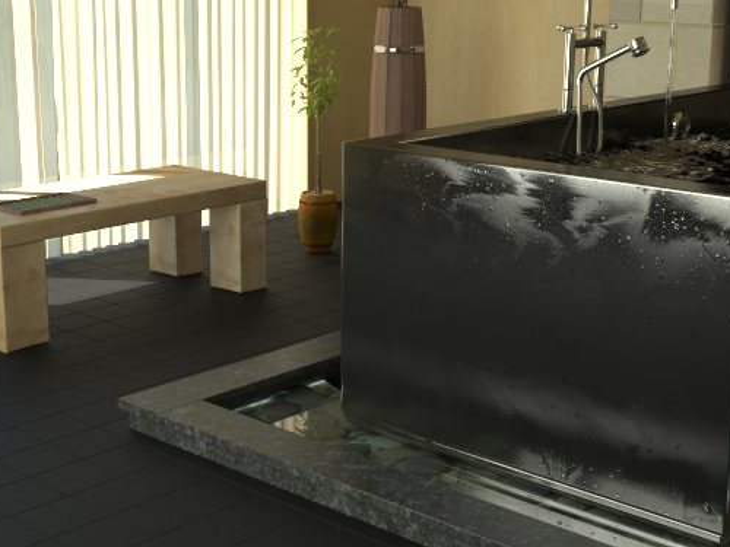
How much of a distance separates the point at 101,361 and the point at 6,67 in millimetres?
1499

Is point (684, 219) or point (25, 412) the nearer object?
point (684, 219)

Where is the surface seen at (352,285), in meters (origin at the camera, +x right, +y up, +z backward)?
(-0.03, -0.03, -3.25)

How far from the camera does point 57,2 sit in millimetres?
4942

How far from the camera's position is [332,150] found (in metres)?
6.29

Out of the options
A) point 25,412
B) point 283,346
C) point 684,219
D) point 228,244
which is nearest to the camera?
point 684,219

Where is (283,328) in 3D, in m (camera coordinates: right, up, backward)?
(-0.27, -0.18, -4.24)

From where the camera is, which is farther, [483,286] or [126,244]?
[126,244]

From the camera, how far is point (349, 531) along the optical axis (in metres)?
2.77

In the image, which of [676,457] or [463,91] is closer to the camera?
[676,457]

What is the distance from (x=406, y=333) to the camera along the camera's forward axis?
10.4 feet

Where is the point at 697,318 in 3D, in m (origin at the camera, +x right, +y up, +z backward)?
(0.67, -0.09, -2.62)

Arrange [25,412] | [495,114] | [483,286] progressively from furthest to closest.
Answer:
[495,114]
[25,412]
[483,286]

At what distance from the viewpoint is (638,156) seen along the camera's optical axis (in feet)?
12.3

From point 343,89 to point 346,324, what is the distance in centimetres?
316

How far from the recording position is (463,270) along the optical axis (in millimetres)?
3001

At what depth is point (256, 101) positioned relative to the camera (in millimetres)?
5799

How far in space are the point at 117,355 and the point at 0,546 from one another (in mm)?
1310

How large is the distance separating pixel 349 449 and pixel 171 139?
2594mm

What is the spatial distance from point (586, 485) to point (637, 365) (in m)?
0.32

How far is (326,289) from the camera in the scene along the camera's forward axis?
186 inches

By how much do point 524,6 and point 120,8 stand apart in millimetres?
1915

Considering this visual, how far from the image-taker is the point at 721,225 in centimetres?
255
